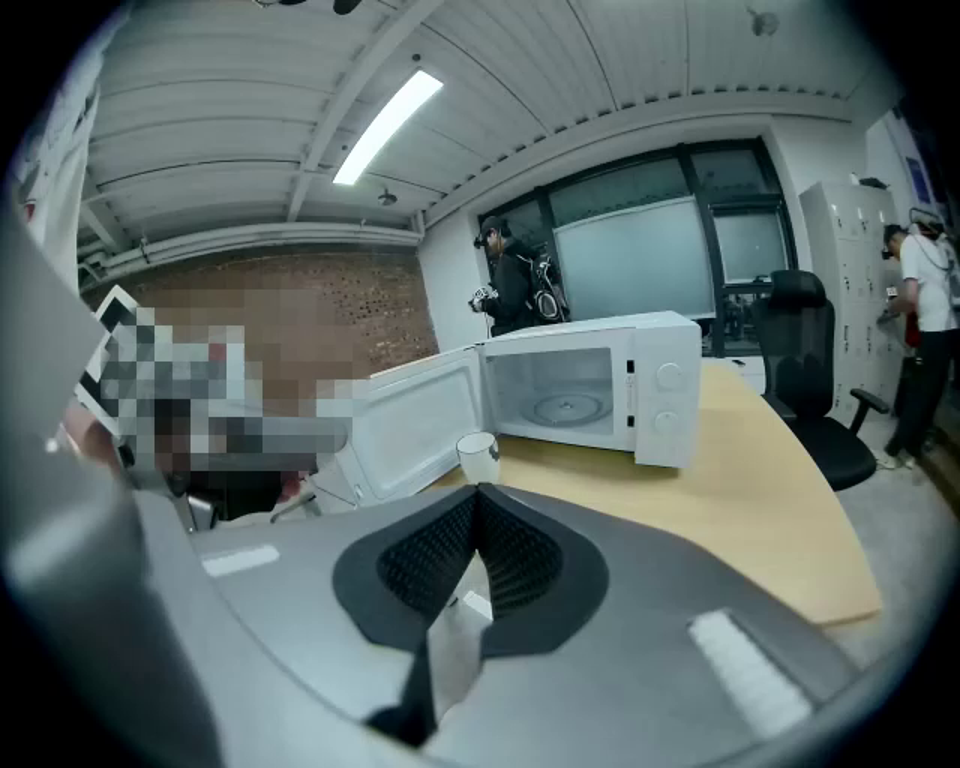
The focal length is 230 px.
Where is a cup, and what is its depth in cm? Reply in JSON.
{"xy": [476, 455], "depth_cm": 38.1}
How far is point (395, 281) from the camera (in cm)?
304.0
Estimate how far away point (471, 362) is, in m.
0.52
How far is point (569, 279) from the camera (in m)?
2.35
